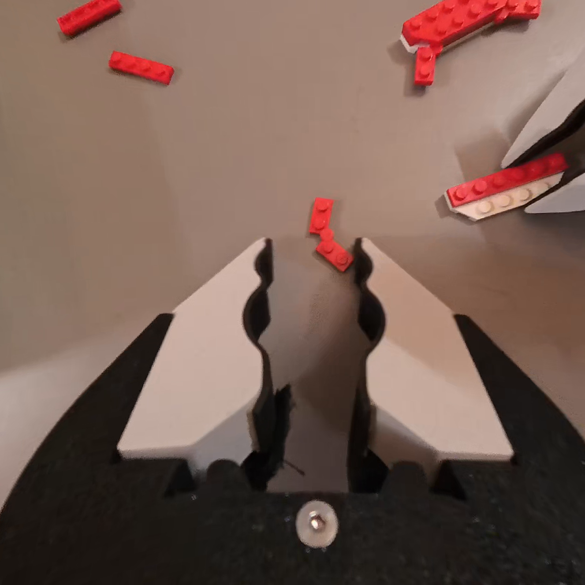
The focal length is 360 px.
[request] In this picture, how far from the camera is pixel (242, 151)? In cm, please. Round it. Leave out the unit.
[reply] 17
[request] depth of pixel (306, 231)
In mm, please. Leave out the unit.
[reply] 158
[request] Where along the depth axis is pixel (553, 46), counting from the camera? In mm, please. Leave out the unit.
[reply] 147
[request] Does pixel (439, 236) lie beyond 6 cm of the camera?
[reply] Yes.
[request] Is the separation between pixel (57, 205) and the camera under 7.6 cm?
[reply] No.
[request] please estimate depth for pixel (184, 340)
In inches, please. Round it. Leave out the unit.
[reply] 3
